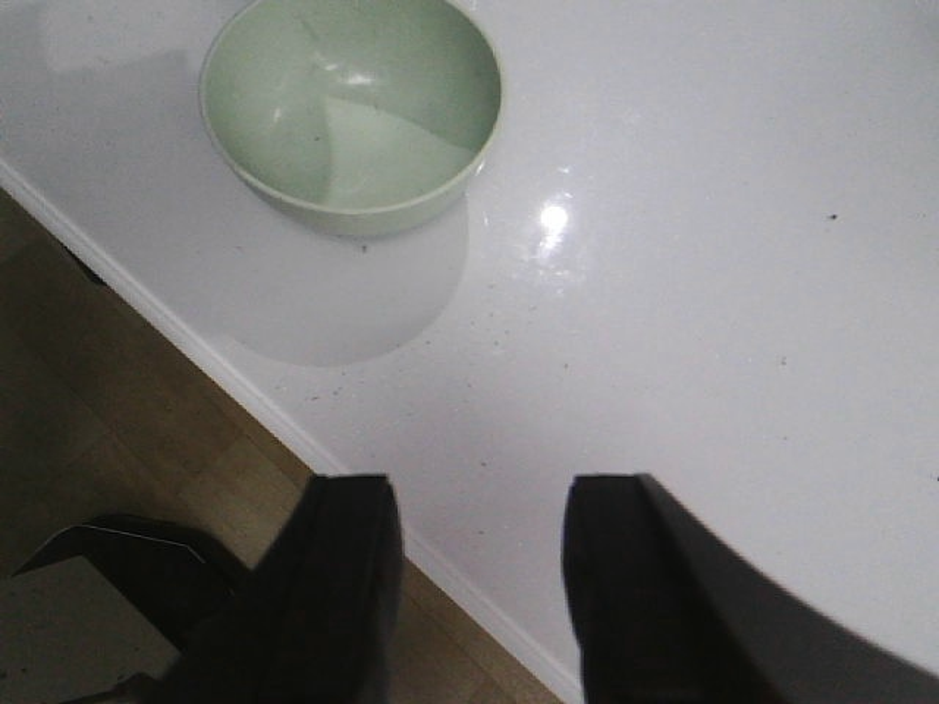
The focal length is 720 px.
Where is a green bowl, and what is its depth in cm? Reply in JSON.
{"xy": [349, 109], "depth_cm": 37.3}
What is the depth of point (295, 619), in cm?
8.1
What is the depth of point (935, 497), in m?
0.328
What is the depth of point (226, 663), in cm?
7.5
